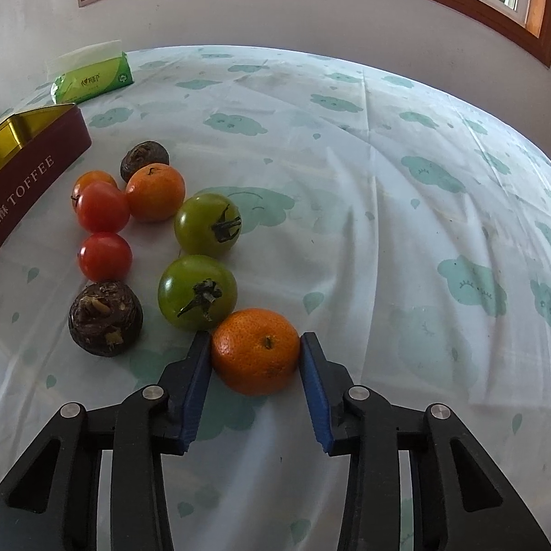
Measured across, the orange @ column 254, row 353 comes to 0.035 m.
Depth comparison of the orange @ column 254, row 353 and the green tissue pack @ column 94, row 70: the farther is the green tissue pack.
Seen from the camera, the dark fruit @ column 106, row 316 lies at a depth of 0.118 m.
